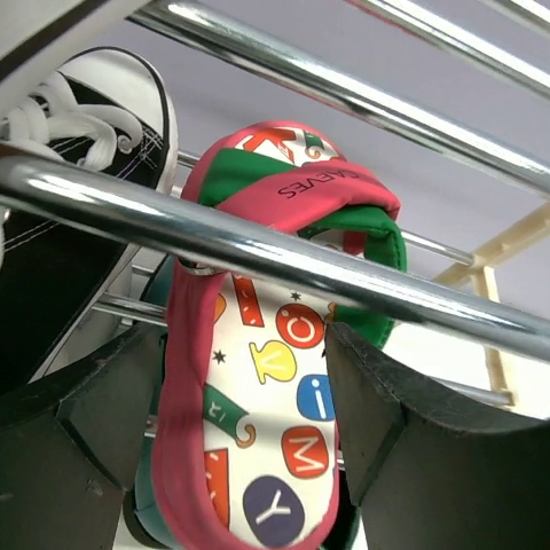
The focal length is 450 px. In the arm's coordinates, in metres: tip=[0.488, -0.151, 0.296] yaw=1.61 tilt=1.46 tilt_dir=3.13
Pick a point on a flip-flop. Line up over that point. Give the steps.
Flip-flop: at (246, 476)
Spot straight below the gripper: (195, 382)
Offset right in the image ≈ 0.025 m
Offset up in the image ≈ -0.036 m
Image right, in the arm's axes = (cos(yaw), sin(yaw)) = (cos(1.61), sin(1.61)) = (-0.039, 0.999)
Image up, in the arm's axes = (-sin(yaw), cos(yaw)) = (-0.999, -0.039)
Move = offset right · image right + offset up · image up = 0.025 · (-0.039, 0.999) + (-0.036) · (-0.999, -0.039) = (0.035, 0.026) m
Goal = tip + move = (0.488, -0.151) + (0.035, 0.026) = (0.523, -0.125) m
Distance to move = √(0.035² + 0.026²) = 0.044 m
Lined up before moving (within 0.02 m)? 0.044 ≥ 0.02, so no
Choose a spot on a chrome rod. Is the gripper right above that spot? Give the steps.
Chrome rod: at (101, 205)
Spot straight below the gripper: (195, 382)
Offset right in the image ≈ -0.049 m
Offset up in the image ≈ -0.015 m, after correcting for the viewing angle (in raw pixels, the point is above the landing spot)
Image right, in the arm's axes = (cos(yaw), sin(yaw)) = (cos(1.61), sin(1.61)) = (-0.039, 0.999)
Image up, in the arm's axes = (-sin(yaw), cos(yaw)) = (-0.999, -0.039)
Move = offset right · image right + offset up · image up = -0.049 · (-0.039, 0.999) + (-0.015) · (-0.999, -0.039) = (0.017, -0.048) m
Goal = tip + move = (0.488, -0.151) + (0.017, -0.048) = (0.505, -0.199) m
Distance to move = √(0.017² + (-0.048)²) = 0.051 m
Lined up (within 0.02 m)? 0.051 ≥ 0.02, so no
